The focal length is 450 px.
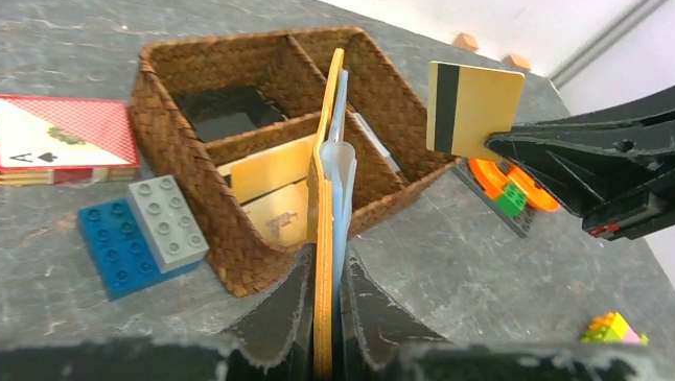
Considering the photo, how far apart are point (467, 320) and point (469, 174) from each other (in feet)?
0.649

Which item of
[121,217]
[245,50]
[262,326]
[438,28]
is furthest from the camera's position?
[438,28]

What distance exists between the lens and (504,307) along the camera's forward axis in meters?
0.487

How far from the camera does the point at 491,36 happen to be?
817 mm

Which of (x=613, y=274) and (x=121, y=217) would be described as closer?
(x=121, y=217)

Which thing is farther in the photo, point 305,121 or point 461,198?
point 461,198

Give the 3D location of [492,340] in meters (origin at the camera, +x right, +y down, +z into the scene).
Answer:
(0.156, 0.152, 0.452)

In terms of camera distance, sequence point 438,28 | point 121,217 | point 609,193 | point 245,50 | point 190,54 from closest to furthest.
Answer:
point 609,193 → point 121,217 → point 190,54 → point 245,50 → point 438,28

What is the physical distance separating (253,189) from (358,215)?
9.2 centimetres

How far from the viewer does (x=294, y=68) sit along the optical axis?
432 mm

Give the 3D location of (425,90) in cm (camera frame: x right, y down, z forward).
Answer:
(12.6, -14.3, 64.8)

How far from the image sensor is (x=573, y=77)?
928mm

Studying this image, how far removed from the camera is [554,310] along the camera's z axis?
1.727 ft

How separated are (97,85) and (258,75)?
0.487 ft

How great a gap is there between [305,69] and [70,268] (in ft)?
0.837

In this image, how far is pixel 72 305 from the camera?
288 millimetres

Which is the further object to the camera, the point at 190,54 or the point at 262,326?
the point at 190,54

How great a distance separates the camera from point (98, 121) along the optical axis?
1.131 feet

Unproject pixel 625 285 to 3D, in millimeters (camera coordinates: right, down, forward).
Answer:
(409, 135, 636)

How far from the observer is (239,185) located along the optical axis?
1.189ft

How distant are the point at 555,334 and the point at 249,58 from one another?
1.454ft

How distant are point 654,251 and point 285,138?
2.303 feet

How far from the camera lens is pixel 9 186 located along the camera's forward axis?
30.7cm
